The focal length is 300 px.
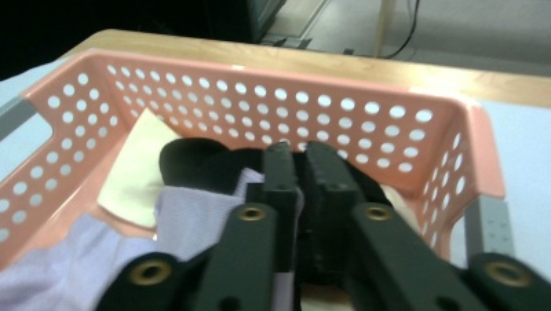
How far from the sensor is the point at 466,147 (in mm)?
146

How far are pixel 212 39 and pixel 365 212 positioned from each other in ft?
4.801

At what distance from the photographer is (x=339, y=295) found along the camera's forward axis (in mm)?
172

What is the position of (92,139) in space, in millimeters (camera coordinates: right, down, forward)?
(-157, -14, 255)

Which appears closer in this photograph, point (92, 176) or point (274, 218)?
point (274, 218)

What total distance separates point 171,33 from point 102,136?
1.216m

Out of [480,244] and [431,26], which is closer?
[480,244]

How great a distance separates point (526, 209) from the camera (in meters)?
0.203

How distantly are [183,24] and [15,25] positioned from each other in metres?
0.590

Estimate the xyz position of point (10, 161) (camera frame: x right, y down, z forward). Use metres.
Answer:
(-0.241, 0.006, 0.267)

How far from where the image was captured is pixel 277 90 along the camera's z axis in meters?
0.199

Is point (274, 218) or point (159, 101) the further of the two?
point (159, 101)

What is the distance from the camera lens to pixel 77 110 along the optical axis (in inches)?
9.40

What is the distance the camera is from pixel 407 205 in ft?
0.664

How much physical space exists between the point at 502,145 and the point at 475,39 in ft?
5.227

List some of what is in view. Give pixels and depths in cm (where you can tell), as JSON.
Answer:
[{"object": "cream cloth", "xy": [137, 167], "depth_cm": 23.2}, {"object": "pale purple fabric", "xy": [188, 218]}, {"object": "black garment", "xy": [194, 160]}]

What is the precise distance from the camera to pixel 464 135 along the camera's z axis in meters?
0.150

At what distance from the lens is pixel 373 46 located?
1483mm
